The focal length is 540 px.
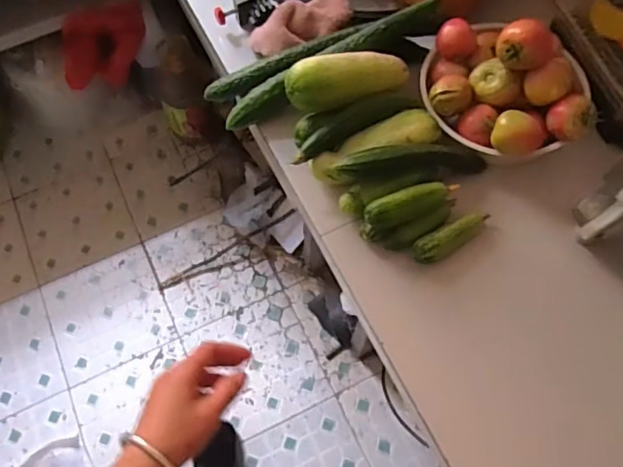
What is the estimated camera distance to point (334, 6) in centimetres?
80.4

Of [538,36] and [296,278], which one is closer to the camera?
[538,36]

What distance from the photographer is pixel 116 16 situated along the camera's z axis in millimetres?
1386

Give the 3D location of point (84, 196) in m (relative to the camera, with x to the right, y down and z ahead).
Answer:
(-0.678, -0.110, 1.569)

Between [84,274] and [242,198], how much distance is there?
48.9cm

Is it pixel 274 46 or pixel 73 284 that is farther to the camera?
pixel 73 284

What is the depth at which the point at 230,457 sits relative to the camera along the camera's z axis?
50.89 inches

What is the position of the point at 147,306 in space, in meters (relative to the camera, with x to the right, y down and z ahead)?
(-0.442, 0.197, 1.436)

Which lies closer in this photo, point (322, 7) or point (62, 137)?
point (322, 7)

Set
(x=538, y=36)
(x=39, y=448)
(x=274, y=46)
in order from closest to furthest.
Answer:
1. (x=538, y=36)
2. (x=274, y=46)
3. (x=39, y=448)

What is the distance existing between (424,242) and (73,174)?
1.280 meters

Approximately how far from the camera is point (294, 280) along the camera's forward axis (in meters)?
1.485

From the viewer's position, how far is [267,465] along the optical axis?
130.3cm

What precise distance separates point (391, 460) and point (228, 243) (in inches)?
27.09

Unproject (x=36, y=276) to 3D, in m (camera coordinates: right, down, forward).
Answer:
(-0.774, 0.122, 1.475)

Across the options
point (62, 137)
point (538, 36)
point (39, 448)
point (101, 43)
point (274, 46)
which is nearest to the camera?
point (538, 36)

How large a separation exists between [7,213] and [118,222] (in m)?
0.345

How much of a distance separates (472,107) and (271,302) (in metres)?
0.877

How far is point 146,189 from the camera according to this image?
1.567 m

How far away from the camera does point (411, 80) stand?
0.742 meters

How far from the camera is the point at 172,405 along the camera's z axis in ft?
1.411

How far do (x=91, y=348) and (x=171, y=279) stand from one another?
0.881 ft

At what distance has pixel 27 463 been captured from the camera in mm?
1260
